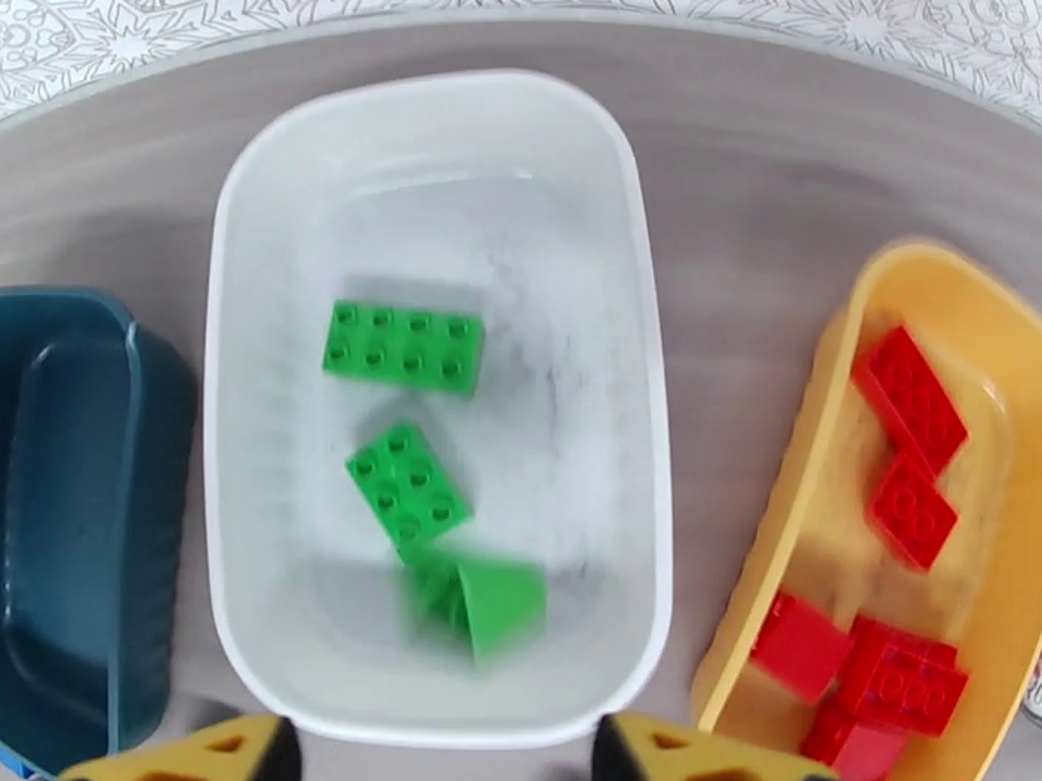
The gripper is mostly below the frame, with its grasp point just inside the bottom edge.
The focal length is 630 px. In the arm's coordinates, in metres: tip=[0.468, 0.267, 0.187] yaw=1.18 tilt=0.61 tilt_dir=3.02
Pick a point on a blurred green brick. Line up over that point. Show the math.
Blurred green brick: at (485, 600)
Spot straight below the gripper: (536, 599)
Gap right in the picture ~ -0.019 m
Gap up in the picture ~ 0.001 m
Picture right, in the arm's axes = (cos(yaw), sin(yaw)) = (cos(1.18), sin(1.18)) = (0.381, 0.925)
Picture up, in the arm's axes = (-sin(yaw), cos(yaw)) = (-0.925, 0.381)
Move = gap right * picture right + gap up * picture up = -0.019 * (0.381, 0.925) + 0.001 * (-0.925, 0.381) = (-0.008, -0.017) m
Goal = tip + move = (0.468, 0.267) + (-0.008, -0.017) = (0.460, 0.250) m
Length of the move = sqrt((-0.008)**2 + (-0.017)**2) = 0.019 m
Lined up before the move (within 0.02 m)? 0.019 < 0.02, so yes
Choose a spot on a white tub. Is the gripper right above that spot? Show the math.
White tub: at (252, 248)
Spot straight below the gripper: (536, 599)
Gap right in the picture ~ -0.108 m
Gap up in the picture ~ 0.142 m
Picture right, in the arm's axes = (cos(yaw), sin(yaw)) = (cos(1.18), sin(1.18)) = (0.381, 0.925)
Picture up, in the arm's axes = (-sin(yaw), cos(yaw)) = (-0.925, 0.381)
Move = gap right * picture right + gap up * picture up = -0.108 * (0.381, 0.925) + 0.142 * (-0.925, 0.381) = (-0.172, -0.046) m
Goal = tip + move = (0.468, 0.267) + (-0.172, -0.046) = (0.296, 0.221) m
Length of the move = sqrt((-0.172)**2 + (-0.046)**2) = 0.178 m
Lined up (within 0.02 m)? 0.178 >= 0.02, so no
